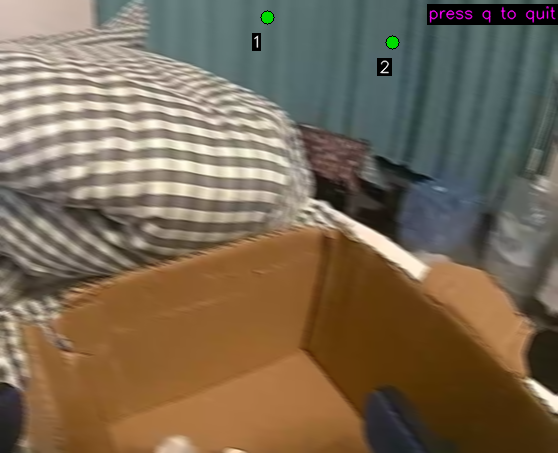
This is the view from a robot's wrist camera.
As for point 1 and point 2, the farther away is point 2.
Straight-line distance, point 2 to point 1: 0.8 m.
